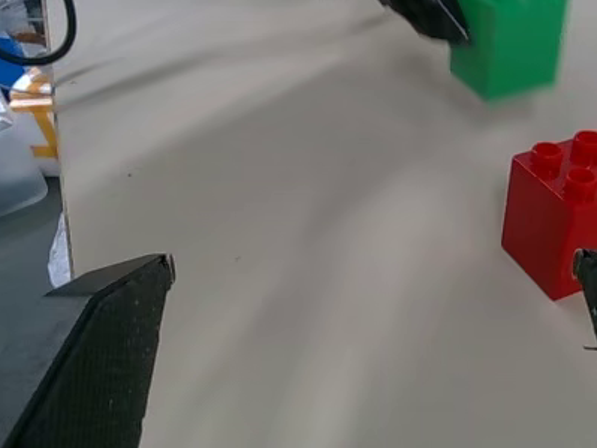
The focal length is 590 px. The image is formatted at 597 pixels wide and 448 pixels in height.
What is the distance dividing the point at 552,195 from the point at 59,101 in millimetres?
276

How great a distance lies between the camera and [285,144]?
276 millimetres

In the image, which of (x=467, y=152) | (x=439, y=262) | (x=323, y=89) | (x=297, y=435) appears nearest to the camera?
(x=297, y=435)

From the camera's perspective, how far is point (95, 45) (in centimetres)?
39.8

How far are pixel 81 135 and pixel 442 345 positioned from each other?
21.8cm

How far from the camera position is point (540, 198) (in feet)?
0.57

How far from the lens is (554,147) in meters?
0.18

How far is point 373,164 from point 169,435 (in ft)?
0.46

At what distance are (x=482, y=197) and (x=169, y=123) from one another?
0.16 metres

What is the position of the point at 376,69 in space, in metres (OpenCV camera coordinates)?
(0.043, -0.085, 0.323)

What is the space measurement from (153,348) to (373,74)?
254mm

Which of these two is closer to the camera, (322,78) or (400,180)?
(400,180)

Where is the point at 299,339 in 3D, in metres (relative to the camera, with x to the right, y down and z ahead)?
(0.001, 0.036, 0.185)

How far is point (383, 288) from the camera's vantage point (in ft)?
0.65

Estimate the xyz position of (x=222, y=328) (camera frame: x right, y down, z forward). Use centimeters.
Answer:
(-2.4, 3.4, 19.4)

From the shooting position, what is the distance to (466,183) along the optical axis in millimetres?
235

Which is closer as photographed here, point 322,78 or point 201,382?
point 201,382

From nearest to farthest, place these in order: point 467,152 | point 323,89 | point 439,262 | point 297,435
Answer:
point 297,435, point 439,262, point 467,152, point 323,89

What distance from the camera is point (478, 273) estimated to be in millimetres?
196

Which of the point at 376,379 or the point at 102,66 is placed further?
the point at 102,66

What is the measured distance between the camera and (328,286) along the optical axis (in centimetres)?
20.1

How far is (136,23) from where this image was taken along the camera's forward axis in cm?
42.1

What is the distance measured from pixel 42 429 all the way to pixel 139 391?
0.085 ft
